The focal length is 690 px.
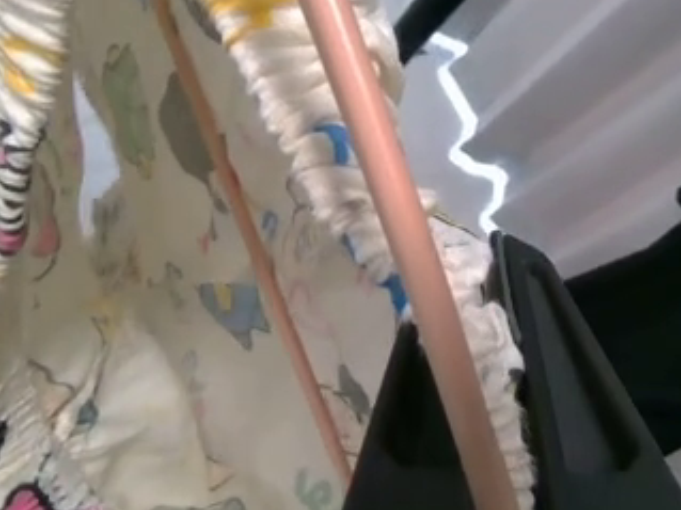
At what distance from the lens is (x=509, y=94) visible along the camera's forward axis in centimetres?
133.5

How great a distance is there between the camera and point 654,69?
106.5 centimetres

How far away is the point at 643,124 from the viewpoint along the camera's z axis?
1089mm

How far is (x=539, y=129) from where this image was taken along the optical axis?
1.284 metres

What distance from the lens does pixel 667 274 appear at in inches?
21.66

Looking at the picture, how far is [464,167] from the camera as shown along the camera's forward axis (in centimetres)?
146.9

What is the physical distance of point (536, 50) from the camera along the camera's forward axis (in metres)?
1.262

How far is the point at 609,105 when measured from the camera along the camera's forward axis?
1.144 metres

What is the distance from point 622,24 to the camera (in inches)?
43.64

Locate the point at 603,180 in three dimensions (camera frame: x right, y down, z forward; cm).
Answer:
(46.2, -13.2, 116.6)
